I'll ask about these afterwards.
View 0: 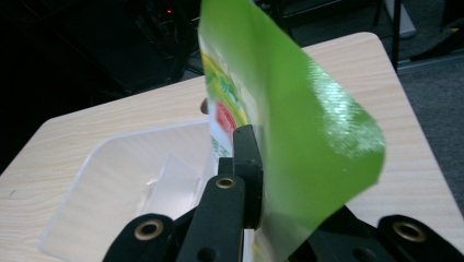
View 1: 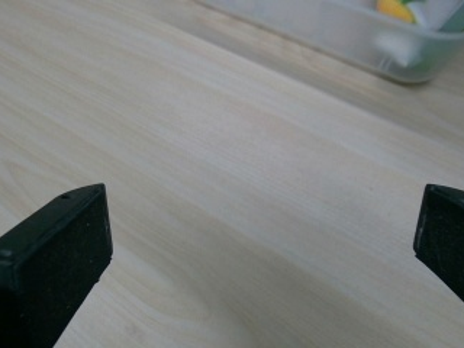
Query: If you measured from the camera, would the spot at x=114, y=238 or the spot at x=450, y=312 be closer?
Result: The spot at x=450, y=312
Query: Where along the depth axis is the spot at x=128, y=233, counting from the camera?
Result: 19.2cm
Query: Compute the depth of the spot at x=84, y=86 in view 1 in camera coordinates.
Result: 24.5cm
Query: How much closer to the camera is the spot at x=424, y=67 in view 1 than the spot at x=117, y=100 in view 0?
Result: 34.6cm
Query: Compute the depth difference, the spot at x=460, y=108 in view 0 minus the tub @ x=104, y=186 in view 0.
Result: 53.9cm
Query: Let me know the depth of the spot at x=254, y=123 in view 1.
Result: 21.4cm
